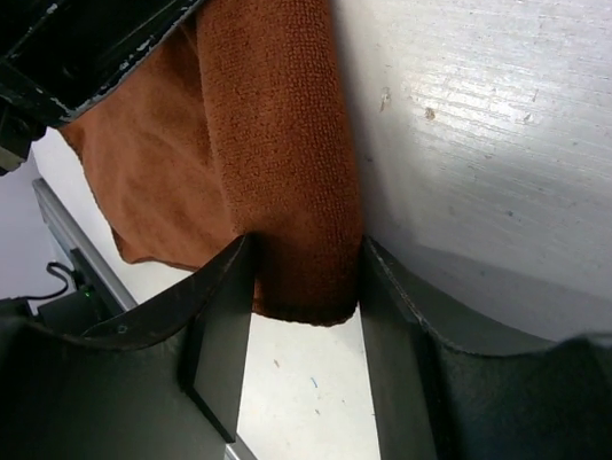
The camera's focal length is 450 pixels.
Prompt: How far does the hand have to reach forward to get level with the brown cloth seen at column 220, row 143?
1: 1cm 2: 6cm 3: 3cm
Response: 3

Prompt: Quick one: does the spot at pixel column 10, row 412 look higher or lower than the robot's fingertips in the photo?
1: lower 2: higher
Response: 1

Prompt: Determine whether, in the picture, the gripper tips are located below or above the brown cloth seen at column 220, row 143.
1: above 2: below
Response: 2

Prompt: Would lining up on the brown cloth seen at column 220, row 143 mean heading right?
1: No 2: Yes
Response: 1

